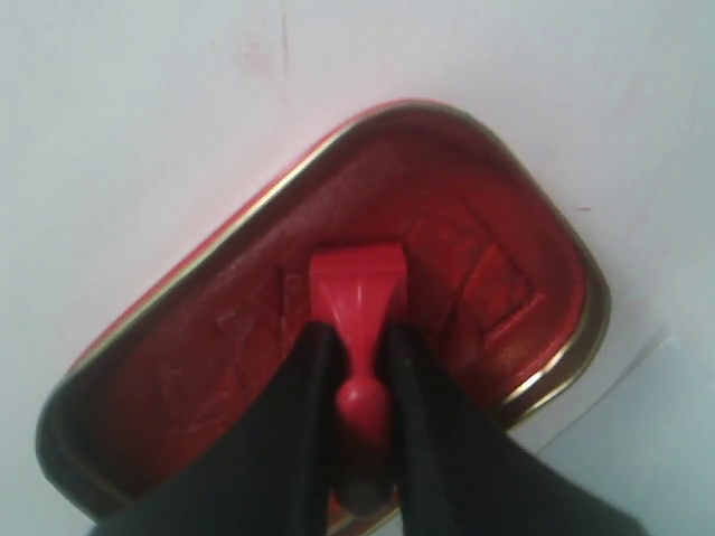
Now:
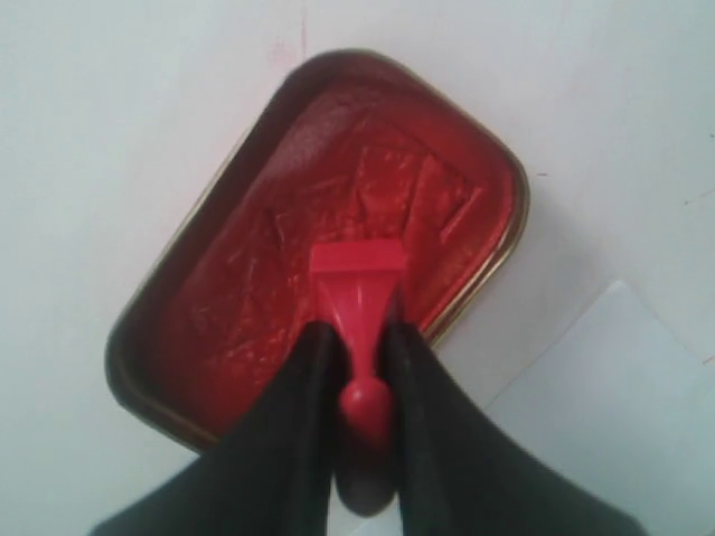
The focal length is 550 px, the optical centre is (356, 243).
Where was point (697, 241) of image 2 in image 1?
out of view
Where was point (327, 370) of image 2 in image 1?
on the gripper
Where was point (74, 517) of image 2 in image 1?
out of view
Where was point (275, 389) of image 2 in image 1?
on the gripper
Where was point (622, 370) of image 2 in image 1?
[702, 439]
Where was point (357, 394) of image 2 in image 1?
moved
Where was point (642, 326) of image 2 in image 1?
out of view
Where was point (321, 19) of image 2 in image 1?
out of view
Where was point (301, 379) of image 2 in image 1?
on the gripper
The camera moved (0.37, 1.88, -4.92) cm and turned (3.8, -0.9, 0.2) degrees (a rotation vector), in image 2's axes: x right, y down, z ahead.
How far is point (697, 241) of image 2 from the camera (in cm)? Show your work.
Match in image 1: out of view, so can't triangulate
Depth ≈ 18.8 cm
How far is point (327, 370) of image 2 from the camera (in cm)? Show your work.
Match in image 1: it moves with the camera, so can't triangulate
Depth ≈ 9.7 cm
